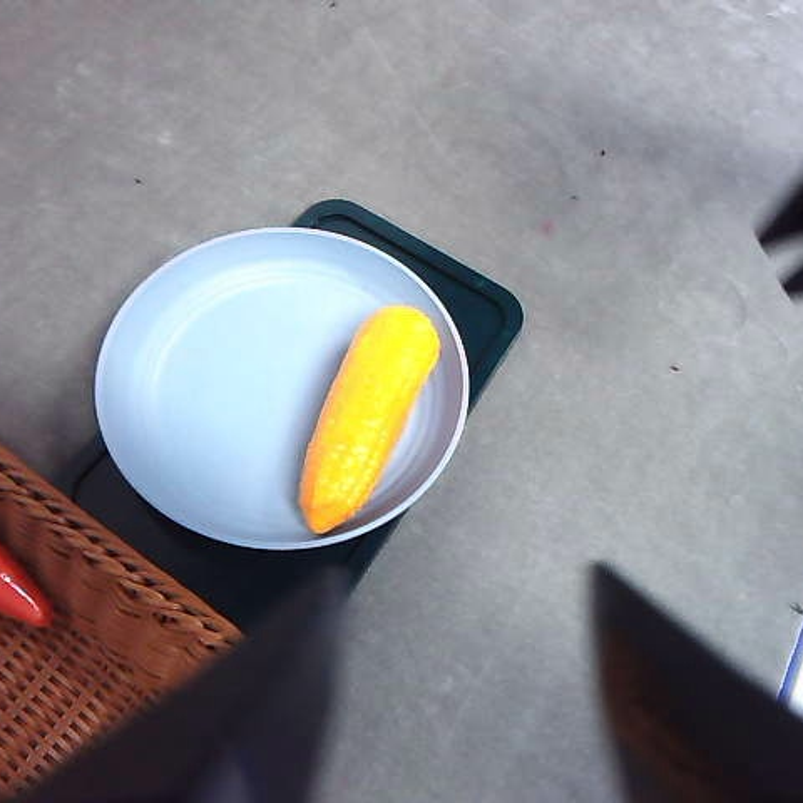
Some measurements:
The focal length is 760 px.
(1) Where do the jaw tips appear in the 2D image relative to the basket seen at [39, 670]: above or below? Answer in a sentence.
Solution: In the 2D image, the jaw tips are above the basket seen at [39, 670].
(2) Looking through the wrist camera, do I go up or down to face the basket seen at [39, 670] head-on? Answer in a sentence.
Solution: As shown by the wrist cam, the gripper reaches the basket in aim by moving down.
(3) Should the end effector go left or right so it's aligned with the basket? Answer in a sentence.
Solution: The side of the gripper that the basket is on is the left.
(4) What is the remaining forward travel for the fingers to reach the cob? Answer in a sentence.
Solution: Along where the gripper points, the separation between its tips and the cob is 29.0 centimeters.
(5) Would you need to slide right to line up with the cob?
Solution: nope
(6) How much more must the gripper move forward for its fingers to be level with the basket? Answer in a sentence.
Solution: The fingertips would come level with the basket after a forward move of 19.0 centimeters.
